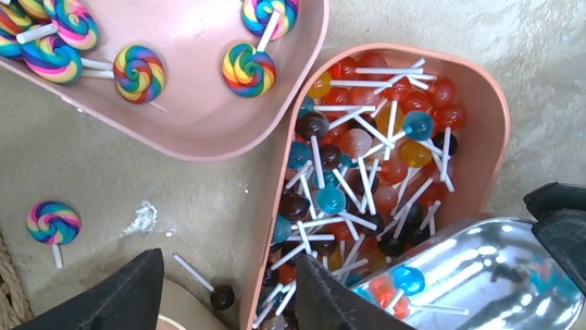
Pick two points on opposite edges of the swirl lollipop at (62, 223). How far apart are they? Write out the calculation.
Actual size ≈ 2.5 cm
Opposite edges: (41, 242), (76, 212)
Size in pixels = √((76 − 41)² + (242 − 212)²) = 46 px
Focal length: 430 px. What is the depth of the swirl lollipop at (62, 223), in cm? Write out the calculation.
Depth = focal length × actual size / size in pixels = 430 × 2.5 / 46 = 23.4 cm
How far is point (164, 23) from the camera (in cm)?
19.8
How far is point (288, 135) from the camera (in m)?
0.181
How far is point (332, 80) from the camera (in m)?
0.202
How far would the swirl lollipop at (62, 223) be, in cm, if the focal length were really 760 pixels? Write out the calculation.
Depth = focal length × actual size / size in pixels = 760 × 2.5 / 46 = 41.3 cm
